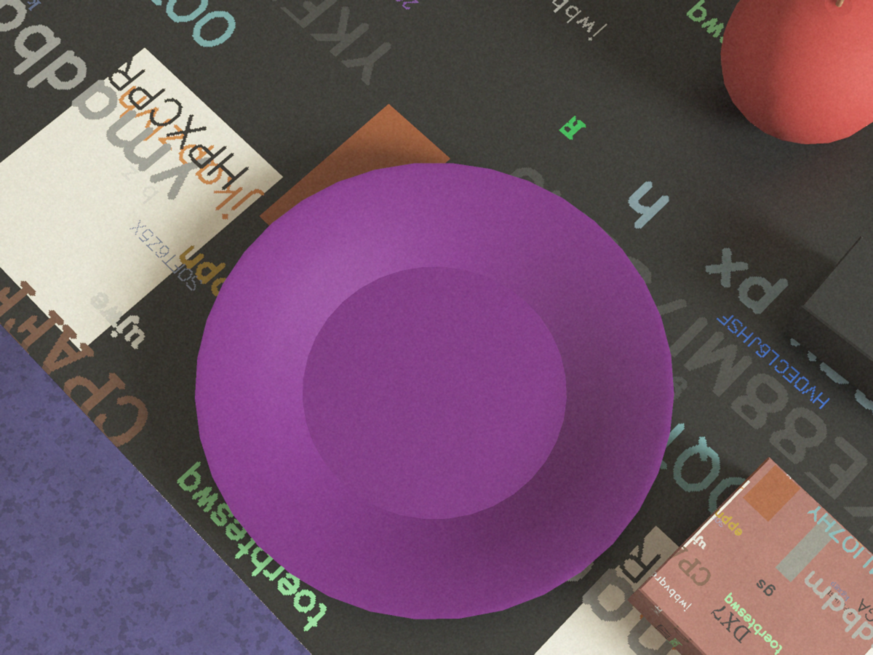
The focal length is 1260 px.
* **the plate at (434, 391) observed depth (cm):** 53.1
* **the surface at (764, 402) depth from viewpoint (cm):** 53.4
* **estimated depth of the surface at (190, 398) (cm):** 53.4
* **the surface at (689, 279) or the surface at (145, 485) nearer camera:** surface at (689, 279)
